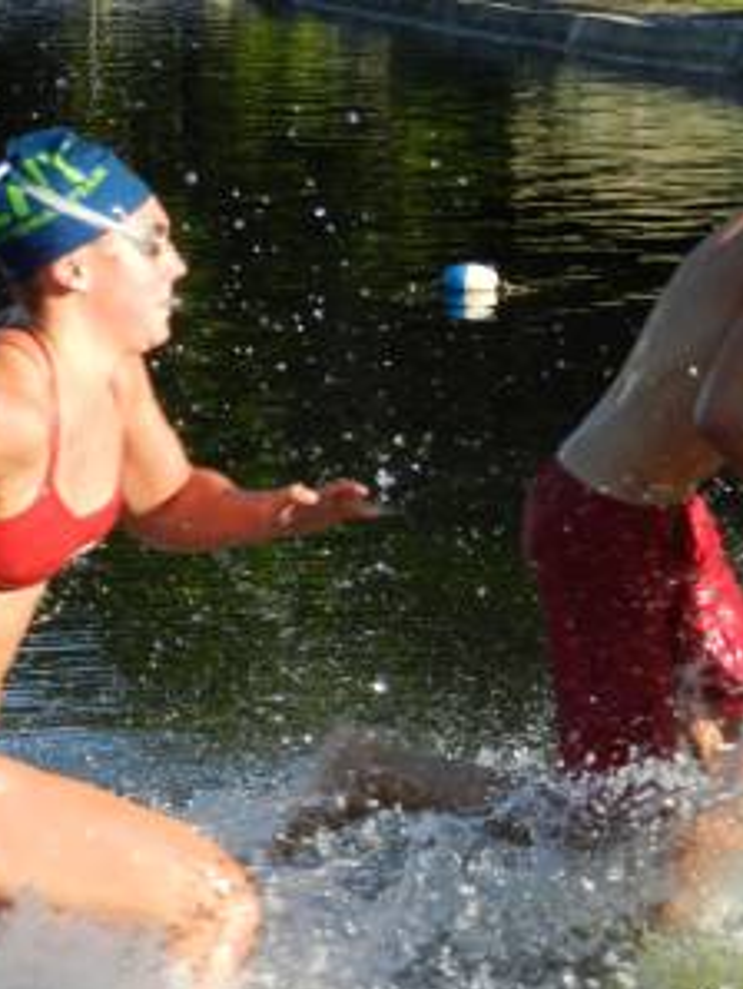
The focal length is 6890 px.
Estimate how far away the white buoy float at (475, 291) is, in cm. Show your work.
Edge pixels: (442, 291), (502, 291)
True size ≈ 28.8 cm
Apparent size = 502 − 442 = 60 px
Distance = focal length × true size ÷ apparent size = 6890 × 28.8 ÷ 60 = 3307.2 cm
